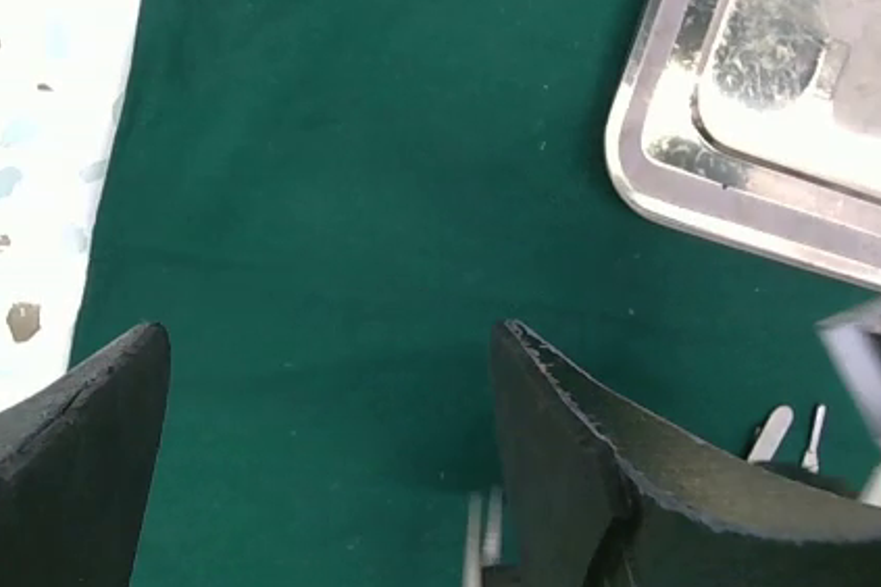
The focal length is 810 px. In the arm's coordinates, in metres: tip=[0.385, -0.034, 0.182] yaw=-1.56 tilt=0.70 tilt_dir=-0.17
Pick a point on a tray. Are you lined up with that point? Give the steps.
Tray: at (829, 90)
Going straight down, the gripper lands at: (282, 195)
Offset right in the picture ≈ 0.230 m
Offset up in the picture ≈ 0.041 m
Picture right, in the arm's axes = (cos(yaw), sin(yaw)) = (cos(-1.56), sin(-1.56)) = (0.011, -1.000)
Picture up, in the arm's axes = (-sin(yaw), cos(yaw)) = (1.000, 0.011)
Move = offset right * picture right + offset up * picture up = 0.230 * (0.011, -1.000) + 0.041 * (1.000, 0.011) = (0.044, -0.230) m
Target = tip + move = (0.385, -0.034) + (0.044, -0.230) = (0.429, -0.264) m
Length of the move = sqrt(0.044^2 + (-0.230)^2) = 0.234 m
Lined up (within 0.02 m)? 0.234 >= 0.02, so no
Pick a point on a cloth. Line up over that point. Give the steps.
Cloth: at (363, 48)
Going straight down, the gripper lands at: (282, 195)
Offset right in the picture ≈ 0.031 m
Offset up in the picture ≈ 0.055 m
Picture right, in the arm's axes = (cos(yaw), sin(yaw)) = (cos(-1.56), sin(-1.56)) = (0.011, -1.000)
Picture up, in the arm's axes = (-sin(yaw), cos(yaw)) = (1.000, 0.011)
Move = offset right * picture right + offset up * picture up = 0.031 * (0.011, -1.000) + 0.055 * (1.000, 0.011) = (0.055, -0.030) m
Target = tip + move = (0.385, -0.034) + (0.055, -0.030) = (0.440, -0.064) m
Length of the move = sqrt(0.055^2 + (-0.030)^2) = 0.063 m
Already lined up (within 0.02 m)? 0.063 >= 0.02, so no
